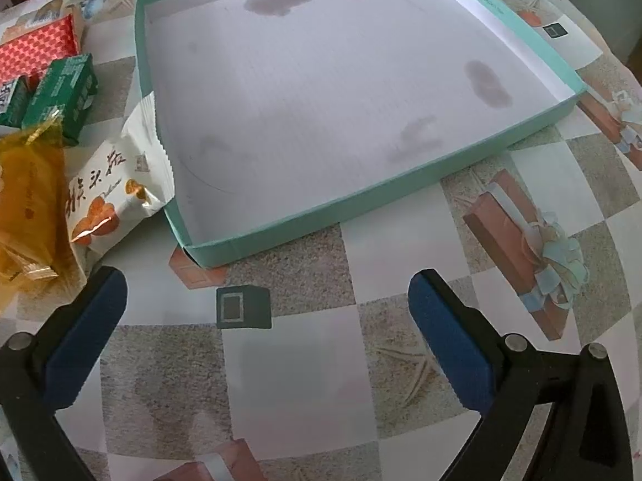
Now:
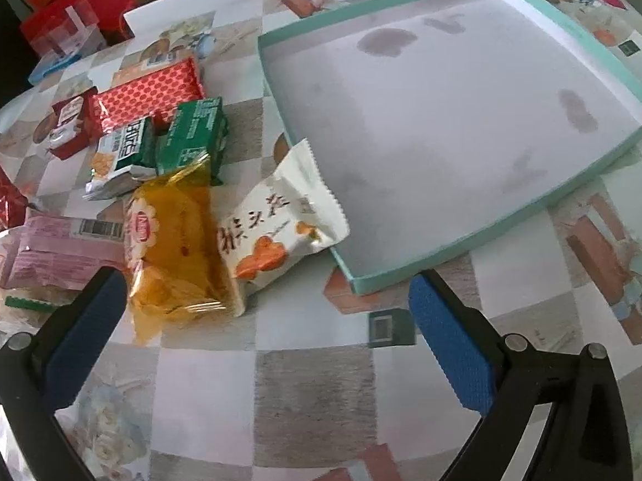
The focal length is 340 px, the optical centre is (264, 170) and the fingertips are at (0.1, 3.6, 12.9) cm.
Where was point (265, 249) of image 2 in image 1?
[98, 210]
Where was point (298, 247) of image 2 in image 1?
[129, 209]
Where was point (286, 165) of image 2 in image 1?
[132, 121]
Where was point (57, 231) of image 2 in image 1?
out of view
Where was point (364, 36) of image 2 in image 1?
out of view
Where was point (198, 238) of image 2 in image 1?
[46, 202]
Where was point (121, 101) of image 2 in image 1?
[1, 61]
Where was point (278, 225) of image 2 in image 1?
[112, 184]
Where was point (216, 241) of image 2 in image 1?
[64, 204]
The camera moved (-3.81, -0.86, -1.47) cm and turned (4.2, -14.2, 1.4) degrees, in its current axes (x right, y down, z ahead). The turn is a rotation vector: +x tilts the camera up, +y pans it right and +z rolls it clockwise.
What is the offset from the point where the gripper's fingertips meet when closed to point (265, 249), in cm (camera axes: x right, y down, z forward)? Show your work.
Same point in image 1: (98, 210)
Lens distortion: too large to triangulate
Estimated depth ≈ 16.6 cm
Right of the camera = (x - centre x) × depth / focal length = (265 - 264) × 16.6 / 340 = 0.0 cm
Down from the camera = (y - centre y) × depth / focal length = (249 - 170) × 16.6 / 340 = 3.9 cm
Offset = (right, down, depth) - fingertips = (0.0, 3.9, 16.6) - (0.1, 3.6, 12.9) = (-0.1, 0.3, 3.7) cm
If I closed now, would that point be between the fingertips? no
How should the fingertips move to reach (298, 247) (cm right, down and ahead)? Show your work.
Same point in image 1: (129, 209)
Lens distortion: too large to triangulate
Estimated depth ≈ 15.8 cm
Right of the camera = (x - centre x) × depth / focal length = (298 - 264) × 15.8 / 340 = 1.6 cm
Down from the camera = (y - centre y) × depth / focal length = (247 - 170) × 15.8 / 340 = 3.6 cm
Offset = (right, down, depth) - fingertips = (1.6, 3.6, 15.8) - (0.1, 3.6, 12.9) = (1.5, 0.0, 2.9) cm
If I closed now, would that point be between the fingertips? no
